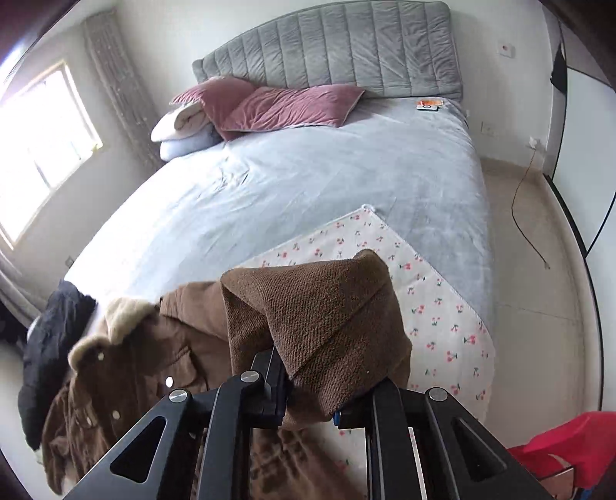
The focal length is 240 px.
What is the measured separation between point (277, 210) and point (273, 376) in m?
0.48

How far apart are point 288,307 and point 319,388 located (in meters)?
0.03

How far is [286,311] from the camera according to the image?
82mm

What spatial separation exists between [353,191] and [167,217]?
0.61 metres

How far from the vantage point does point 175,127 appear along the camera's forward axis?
942 millimetres

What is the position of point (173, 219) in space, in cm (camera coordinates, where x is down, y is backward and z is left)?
(-16.3, -66.5, 43.3)

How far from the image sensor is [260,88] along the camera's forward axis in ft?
3.45

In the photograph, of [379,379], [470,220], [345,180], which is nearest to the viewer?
[379,379]

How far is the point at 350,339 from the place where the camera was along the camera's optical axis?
7.5 centimetres

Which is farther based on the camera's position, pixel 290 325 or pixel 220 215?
pixel 220 215

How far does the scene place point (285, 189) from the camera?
57.7cm

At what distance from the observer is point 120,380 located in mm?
279

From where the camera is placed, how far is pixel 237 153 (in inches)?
35.22

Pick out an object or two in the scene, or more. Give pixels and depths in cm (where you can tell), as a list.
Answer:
- headboard (330,46)
- cherry-print cloth (435,307): 28.9 cm
- sleeve cuff (327,327): 7.6 cm
- bed (308,184): 56.5 cm

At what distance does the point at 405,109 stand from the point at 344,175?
25.29 inches

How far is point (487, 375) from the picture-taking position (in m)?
0.21

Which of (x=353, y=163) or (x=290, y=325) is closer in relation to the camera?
(x=290, y=325)

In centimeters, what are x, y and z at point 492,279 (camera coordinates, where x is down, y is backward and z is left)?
(1.5, -28.7, -28.2)
